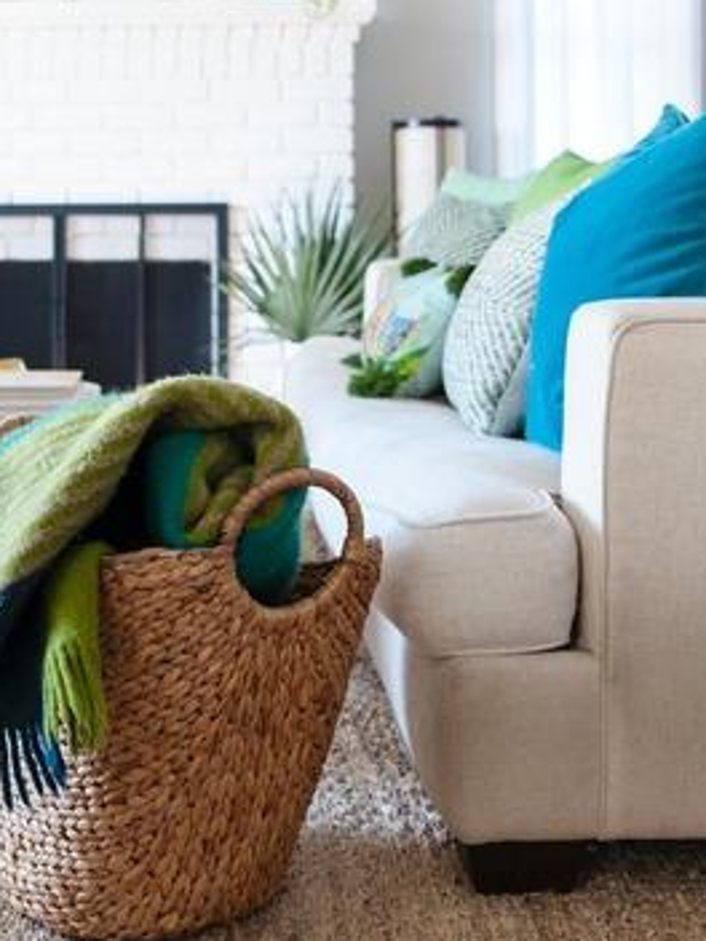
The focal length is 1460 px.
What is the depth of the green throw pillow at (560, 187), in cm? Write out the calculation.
Edge pixels: (512, 221), (597, 160)
True size ≈ 18.6 cm
Size in pixels = √((597 - 512)² + (221 - 160)²) = 105 px
Depth = focal length · true size / size in pixels = 1460 · 18.6 / 105 = 258.6 cm
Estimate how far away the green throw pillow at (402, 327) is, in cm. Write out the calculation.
Edge pixels: (424, 259), (386, 398)
True size ≈ 26.0 cm
Size in pixels = √((424 - 386)² + (398 - 259)²) = 144 px
Depth = focal length · true size / size in pixels = 1460 · 26.0 / 144 = 263.6 cm
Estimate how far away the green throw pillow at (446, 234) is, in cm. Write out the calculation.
Edge pixels: (406, 232), (502, 231)
True size ≈ 19.8 cm
Size in pixels = √((502 - 406)² + (232 - 231)²) = 96 px
Depth = focal length · true size / size in pixels = 1460 · 19.8 / 96 = 301.1 cm
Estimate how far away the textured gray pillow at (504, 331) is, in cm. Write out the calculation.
Edge pixels: (547, 204), (501, 436)
True size ≈ 35.4 cm
Size in pixels = √((547 - 501)² + (436 - 204)²) = 237 px
Depth = focal length · true size / size in pixels = 1460 · 35.4 / 237 = 218.1 cm
